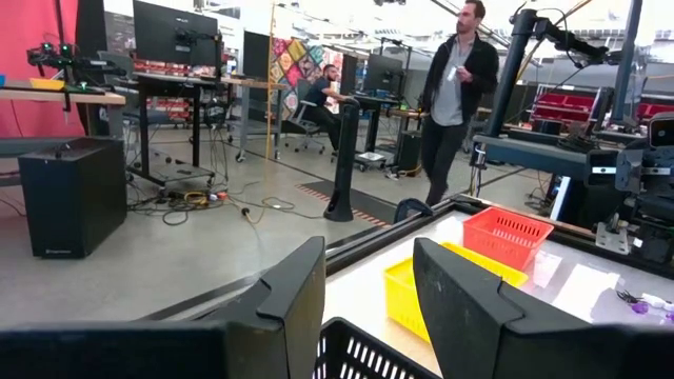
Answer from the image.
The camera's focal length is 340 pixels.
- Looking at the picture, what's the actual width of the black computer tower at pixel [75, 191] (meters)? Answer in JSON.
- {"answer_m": 0.614}
